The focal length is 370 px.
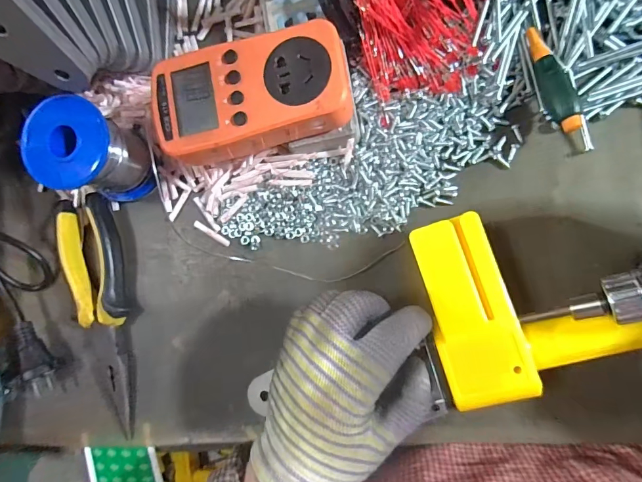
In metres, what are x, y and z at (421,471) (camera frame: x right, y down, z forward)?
(0.064, 0.148, 0.239)

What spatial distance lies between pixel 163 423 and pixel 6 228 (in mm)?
218

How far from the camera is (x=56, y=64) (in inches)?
8.69

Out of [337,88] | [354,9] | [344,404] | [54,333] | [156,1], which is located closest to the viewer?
[344,404]

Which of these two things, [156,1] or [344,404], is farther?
[156,1]

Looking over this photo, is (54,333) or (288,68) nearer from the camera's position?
(288,68)

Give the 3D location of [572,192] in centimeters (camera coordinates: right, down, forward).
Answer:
(17.4, -3.3, 25.6)

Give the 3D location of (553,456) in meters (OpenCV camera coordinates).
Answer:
(0.156, 0.144, 0.248)

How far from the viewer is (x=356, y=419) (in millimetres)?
190

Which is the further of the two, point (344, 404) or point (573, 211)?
point (573, 211)

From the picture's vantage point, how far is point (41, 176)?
252 mm

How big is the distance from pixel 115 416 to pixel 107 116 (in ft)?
0.775

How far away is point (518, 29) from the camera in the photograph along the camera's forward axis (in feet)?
0.845

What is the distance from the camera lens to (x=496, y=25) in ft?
0.837

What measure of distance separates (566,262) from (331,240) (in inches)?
6.39

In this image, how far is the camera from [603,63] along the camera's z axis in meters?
0.252

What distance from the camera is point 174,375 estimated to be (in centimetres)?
28.9

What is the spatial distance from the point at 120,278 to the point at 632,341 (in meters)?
0.341

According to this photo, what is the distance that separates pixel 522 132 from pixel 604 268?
0.108 metres

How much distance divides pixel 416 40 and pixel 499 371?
218 mm

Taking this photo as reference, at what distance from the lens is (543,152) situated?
260mm

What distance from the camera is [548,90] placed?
24.1 cm

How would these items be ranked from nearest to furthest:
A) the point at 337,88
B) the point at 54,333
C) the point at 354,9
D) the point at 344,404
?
the point at 344,404 < the point at 337,88 < the point at 354,9 < the point at 54,333
